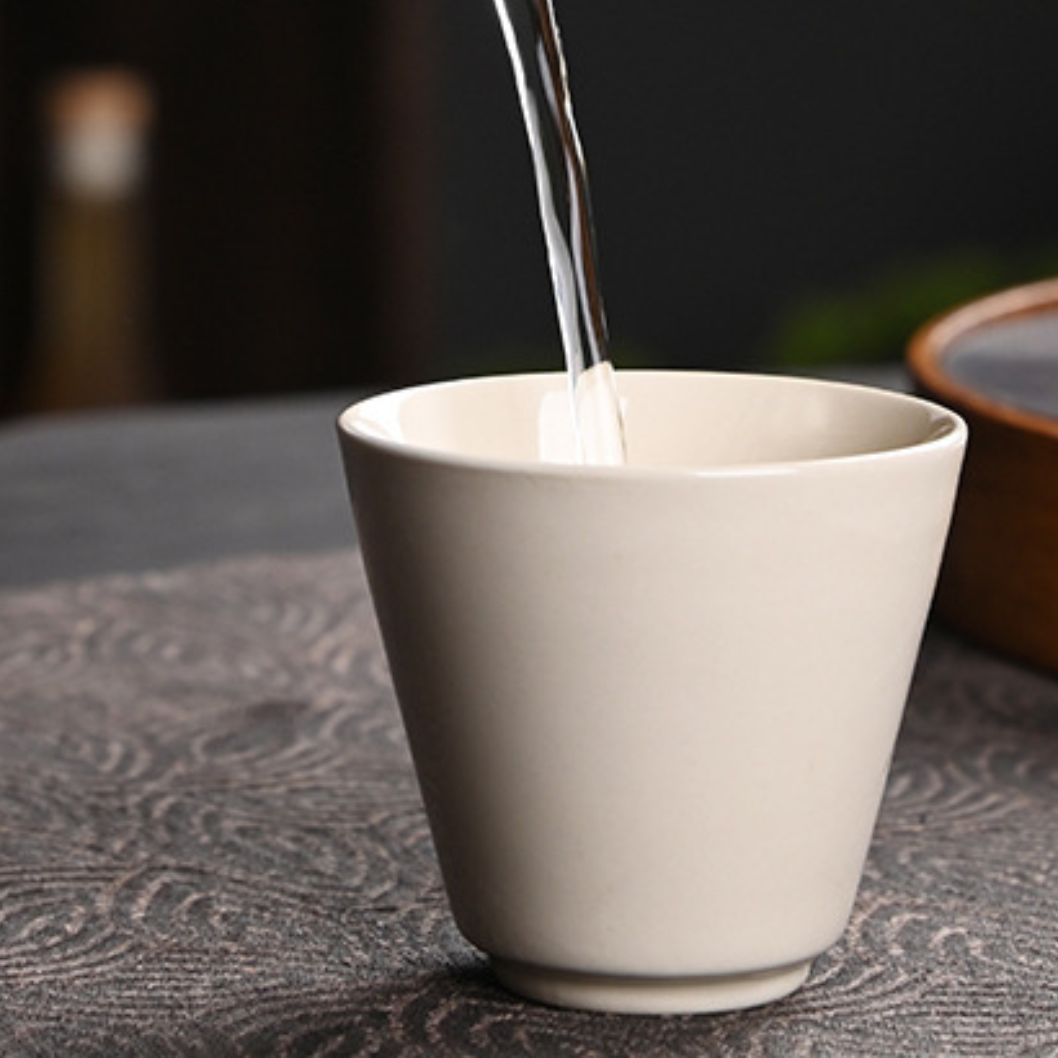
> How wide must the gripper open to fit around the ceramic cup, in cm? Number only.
6.1
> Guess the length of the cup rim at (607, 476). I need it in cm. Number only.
6.1
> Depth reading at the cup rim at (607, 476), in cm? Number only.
41.3
